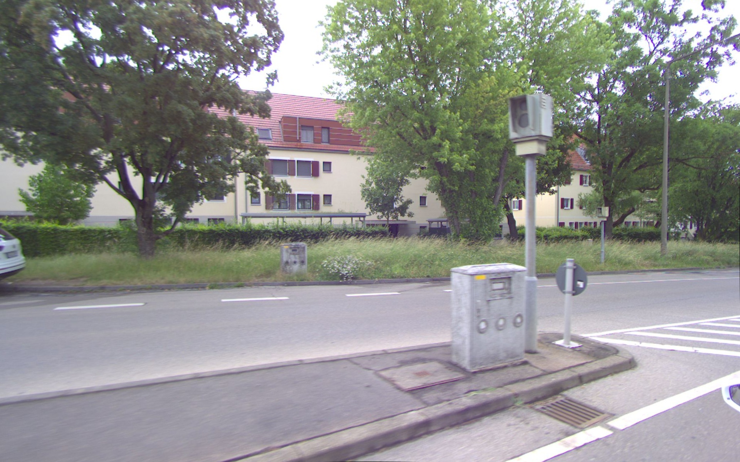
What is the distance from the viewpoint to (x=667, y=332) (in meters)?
6.07

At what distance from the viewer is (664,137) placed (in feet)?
87.0

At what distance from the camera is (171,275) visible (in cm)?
1078

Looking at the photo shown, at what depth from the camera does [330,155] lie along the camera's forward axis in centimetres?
3366

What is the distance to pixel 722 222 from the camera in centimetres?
3370

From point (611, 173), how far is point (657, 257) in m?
8.54

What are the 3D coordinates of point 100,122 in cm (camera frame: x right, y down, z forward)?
(-769, -302, 1072)

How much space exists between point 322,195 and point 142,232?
69.0ft

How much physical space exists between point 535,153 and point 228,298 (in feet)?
22.9

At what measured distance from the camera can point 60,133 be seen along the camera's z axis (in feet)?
35.4

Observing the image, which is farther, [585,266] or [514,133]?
[585,266]

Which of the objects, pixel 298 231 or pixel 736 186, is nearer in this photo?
pixel 298 231

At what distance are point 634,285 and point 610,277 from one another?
197 centimetres

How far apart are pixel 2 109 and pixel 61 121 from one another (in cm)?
157

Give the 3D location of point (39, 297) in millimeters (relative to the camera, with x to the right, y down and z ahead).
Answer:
(-7371, 1359, 8377)

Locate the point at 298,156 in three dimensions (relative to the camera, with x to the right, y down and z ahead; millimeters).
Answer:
(-6372, -6434, 32651)

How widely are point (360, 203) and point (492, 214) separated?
59.5ft

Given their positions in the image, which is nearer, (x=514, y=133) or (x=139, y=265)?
(x=514, y=133)

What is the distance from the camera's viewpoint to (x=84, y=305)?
7599 millimetres

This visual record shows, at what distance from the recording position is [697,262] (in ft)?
71.4

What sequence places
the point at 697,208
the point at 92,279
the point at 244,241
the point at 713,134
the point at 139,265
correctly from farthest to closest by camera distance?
1. the point at 697,208
2. the point at 713,134
3. the point at 244,241
4. the point at 139,265
5. the point at 92,279

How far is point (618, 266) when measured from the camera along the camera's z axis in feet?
59.2

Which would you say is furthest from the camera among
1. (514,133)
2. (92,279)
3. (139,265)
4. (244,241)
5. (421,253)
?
(244,241)
